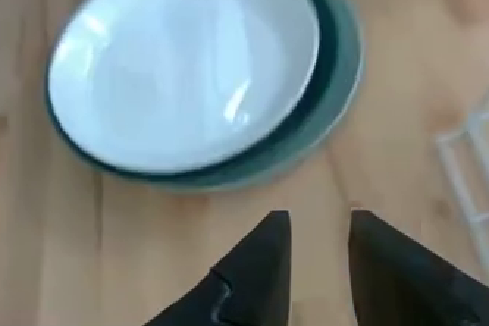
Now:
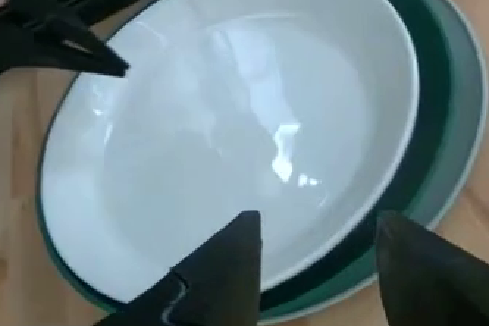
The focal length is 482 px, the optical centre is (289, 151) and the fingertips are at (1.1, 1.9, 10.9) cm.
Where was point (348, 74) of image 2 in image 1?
[276, 51]
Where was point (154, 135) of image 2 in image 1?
[137, 63]
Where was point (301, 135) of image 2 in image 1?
[244, 88]
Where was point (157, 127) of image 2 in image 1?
[140, 56]
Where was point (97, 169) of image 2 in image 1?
[92, 79]
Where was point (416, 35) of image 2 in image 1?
[324, 40]
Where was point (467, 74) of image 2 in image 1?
[348, 65]
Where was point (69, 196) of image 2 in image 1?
[71, 93]
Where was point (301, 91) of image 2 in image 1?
[246, 55]
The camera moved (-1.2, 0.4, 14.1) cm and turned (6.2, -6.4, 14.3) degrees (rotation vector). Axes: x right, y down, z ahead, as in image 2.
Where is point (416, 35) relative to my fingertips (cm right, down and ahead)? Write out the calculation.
Match in image 1: (324, 40)
Lens distortion: small
With the camera's turn undone = (324, 40) rotated by (-6.2, 6.4, -14.3) degrees = (355, 81)
Shift in x = 355 - 416 = -61 px
Pixels from centre = 355 - 289 = 66 px
Depth = (focal length * move right - pixels from centre * move ahead) / shift = (482 * (-1.2) - 66 * 14.1) / (-61) = (-578.4 - 930.6) / (-61) = -1509 / (-61) = 24.7 cm
Right of the camera = (x - centre x) * depth / focal length = (416 - 289) * 24.7 / 482 = 6.5 cm
Down from the camera = (y - centre y) * depth / focal length = (35 - 151) * 24.7 / 482 = -5.9 cm
Offset = (right, down, depth) - fingertips = (6.5, -5.9, 24.7) - (1.1, 1.9, 10.9) = (5.4, -7.8, 13.8) cm
Would closing now pinch that exact spot? no
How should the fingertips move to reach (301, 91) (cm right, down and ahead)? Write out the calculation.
Match in image 1: (246, 55)
Lens distortion: small
With the camera's turn undone = (246, 55) rotated by (-6.2, 6.4, -14.3) degrees = (284, 115)
Shift in y = 115 - 91 = 24 px
Pixels from centre = 115 - 151 = -36 px
Depth = (focal length * move down - pixels from centre * move ahead) / shift = (482 * 0.4 - (-36) * 14.1) / 24 = (192.8 - (-507.6)) / 24 = 700.4 / 24 = 29.2 cm
Right of the camera = (x - centre x) * depth / focal length = (301 - 289) * 29.2 / 482 = 0.7 cm
Down from the camera = (y - centre y) * depth / focal length = (91 - 151) * 29.2 / 482 = -3.6 cm
Offset = (right, down, depth) - fingertips = (0.7, -3.6, 29.2) - (1.1, 1.9, 10.9) = (-0.4, -5.5, 18.3) cm
Would closing now pinch that exact spot? no
